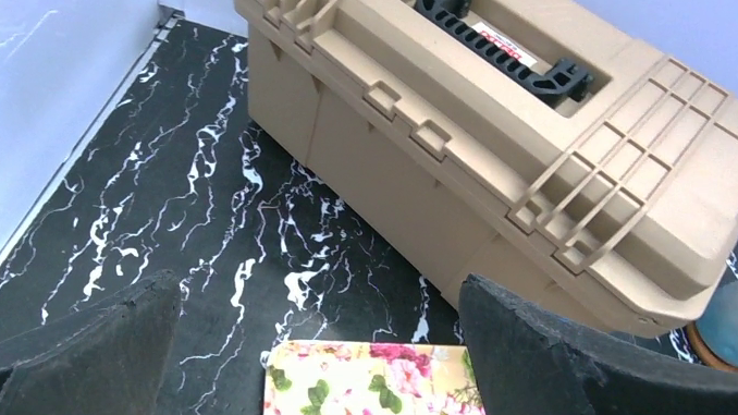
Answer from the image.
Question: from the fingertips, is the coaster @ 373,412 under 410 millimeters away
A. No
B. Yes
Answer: B

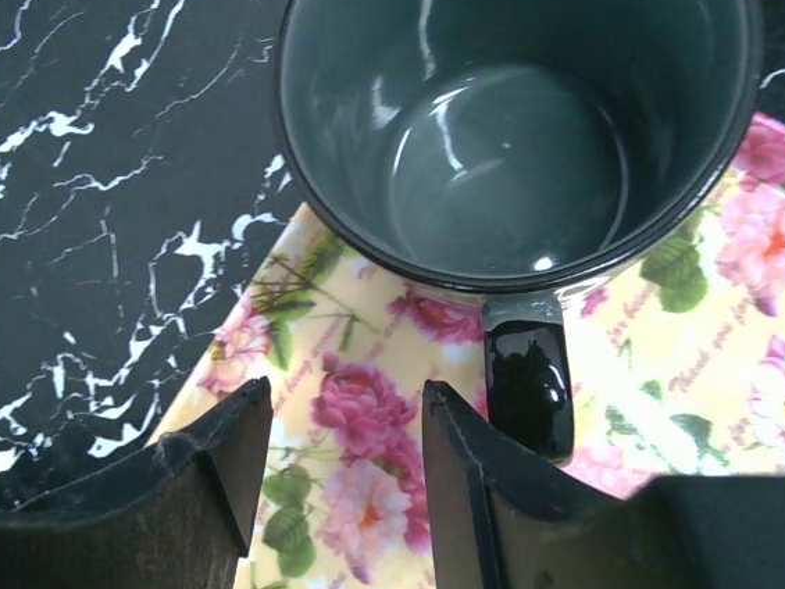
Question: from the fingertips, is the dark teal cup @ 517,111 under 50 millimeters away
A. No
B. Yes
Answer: A

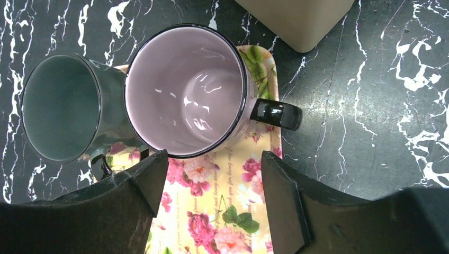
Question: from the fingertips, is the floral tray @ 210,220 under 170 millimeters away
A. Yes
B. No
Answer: A

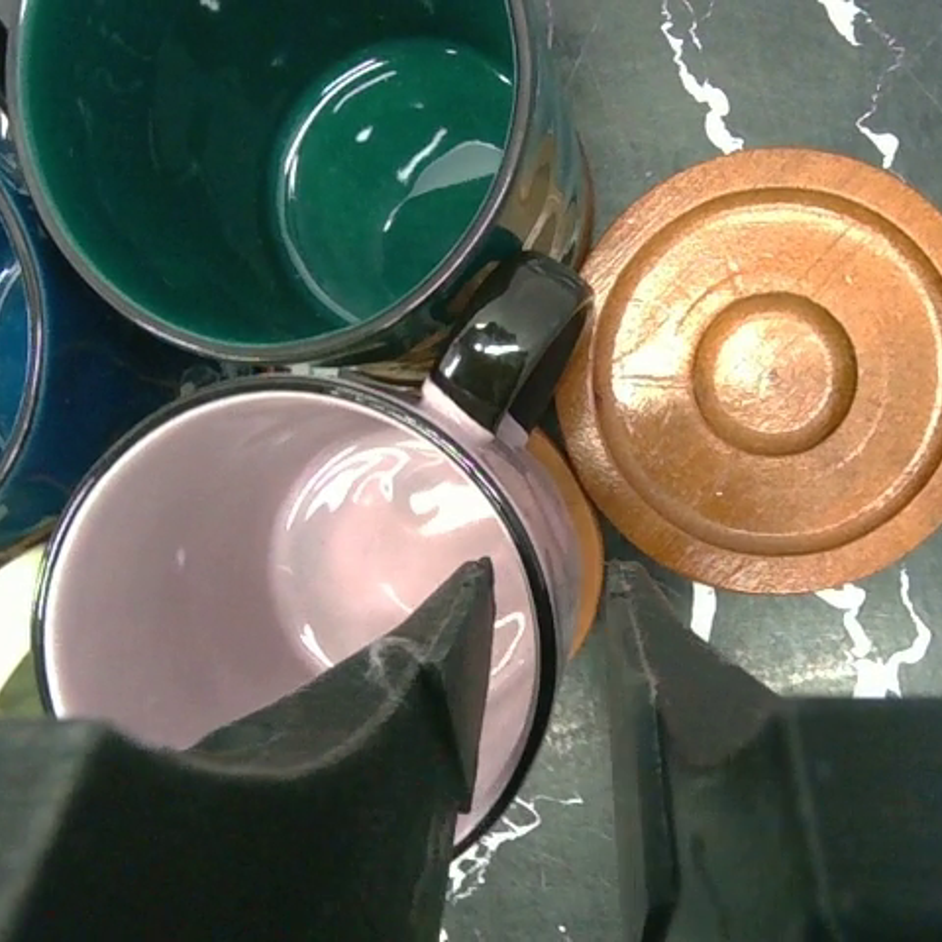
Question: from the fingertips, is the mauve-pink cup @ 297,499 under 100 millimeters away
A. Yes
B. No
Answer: A

